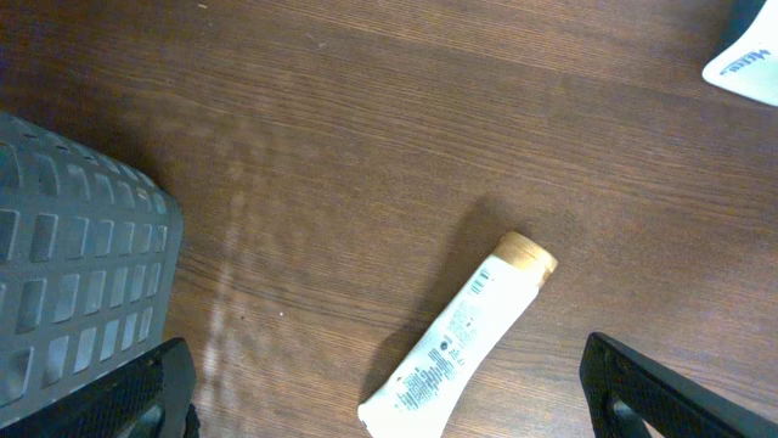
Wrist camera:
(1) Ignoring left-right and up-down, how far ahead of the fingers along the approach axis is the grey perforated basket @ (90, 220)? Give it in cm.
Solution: Estimated 13.9 centimetres.
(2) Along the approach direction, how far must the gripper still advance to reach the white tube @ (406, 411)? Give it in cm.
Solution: The white tube @ (406, 411): 14.3 centimetres.
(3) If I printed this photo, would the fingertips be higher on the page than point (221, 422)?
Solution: Yes.
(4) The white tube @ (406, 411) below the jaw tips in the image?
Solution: Yes.
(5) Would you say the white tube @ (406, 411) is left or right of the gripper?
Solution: Going by the photo, right.
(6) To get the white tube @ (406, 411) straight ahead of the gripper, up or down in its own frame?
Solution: The gripper should go down.
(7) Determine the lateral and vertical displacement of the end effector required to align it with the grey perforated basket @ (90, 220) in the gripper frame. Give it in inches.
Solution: Go 7.1 inches left and 1.3 inches down.
